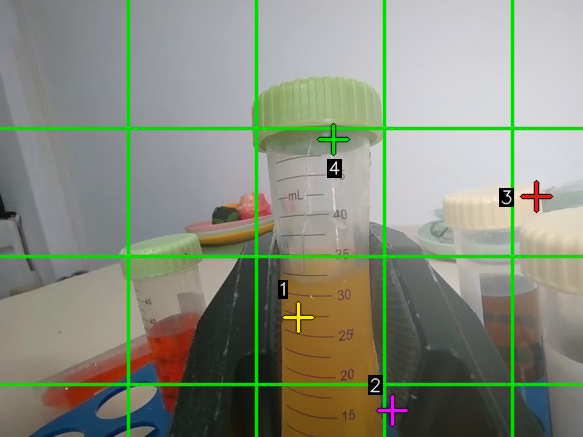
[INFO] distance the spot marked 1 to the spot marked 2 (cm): 3
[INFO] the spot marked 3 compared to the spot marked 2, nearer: spot marked 2
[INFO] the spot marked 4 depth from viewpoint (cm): 8
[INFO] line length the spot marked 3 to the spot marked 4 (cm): 9
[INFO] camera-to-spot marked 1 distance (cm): 9
